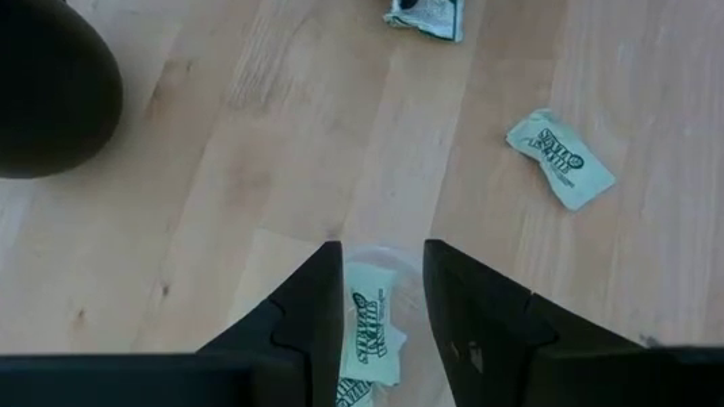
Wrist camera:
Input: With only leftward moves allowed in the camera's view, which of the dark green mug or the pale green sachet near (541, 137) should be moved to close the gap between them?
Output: the pale green sachet
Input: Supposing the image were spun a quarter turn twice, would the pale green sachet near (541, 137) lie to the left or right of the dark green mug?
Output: left
